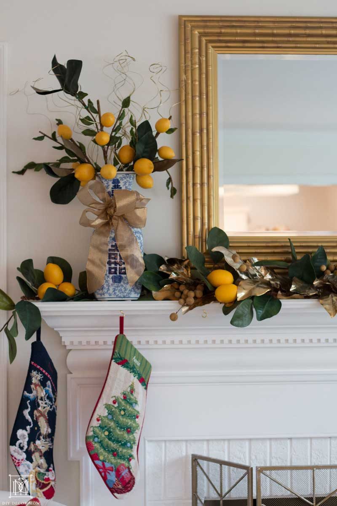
How far is the green leaf at pixel (28, 317) from me, looking through this camera? No need to be exact. Say it as you would aloud.

six feet

What's the range from the camera to the lemon cluster at pixel (55, 281)? No need to be exact. Say it as you would aloud.

seven feet

Estimate the camera's range to the gold ribbon bow. No need to be exact. Say it as you would aloud.

seven feet

